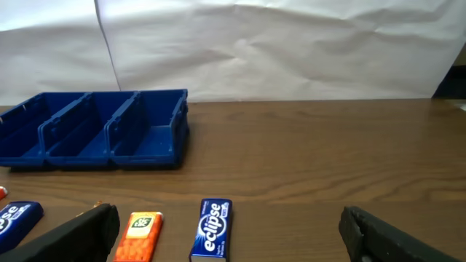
Query: Measured from the gripper fingertips, where does the blue pack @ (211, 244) sit? Use centimeters and the camera axes x right, y up, z backward, and give x, y, z.
Result: [-2.1, -8.6, -14.9]
